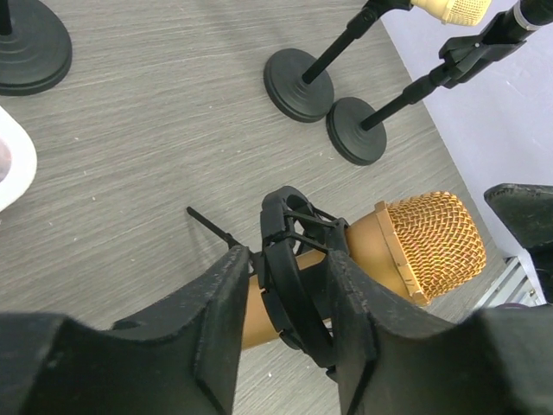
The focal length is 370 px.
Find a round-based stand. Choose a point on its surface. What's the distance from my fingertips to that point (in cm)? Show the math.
Where the fingertips would meet: pixel (286, 254), depth ≈ 14.9 cm
Round-based stand: pixel (301, 99), depth ≈ 51.6 cm
Ahead = object depth - fingertip depth = 51.6 - 14.9 = 36.7 cm
Right of the fingertips ≈ 1.5 cm
Down from the fingertips ≈ -17.0 cm
Total distance = √(ahead² + right² + down²) = √(36.7² + 1.5² + (-17.0)²) = 40.5 cm
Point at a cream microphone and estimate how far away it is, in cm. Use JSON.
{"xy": [416, 245], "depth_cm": 15.0}
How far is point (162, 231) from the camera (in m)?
0.39
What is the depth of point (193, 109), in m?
0.44
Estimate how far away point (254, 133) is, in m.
0.48
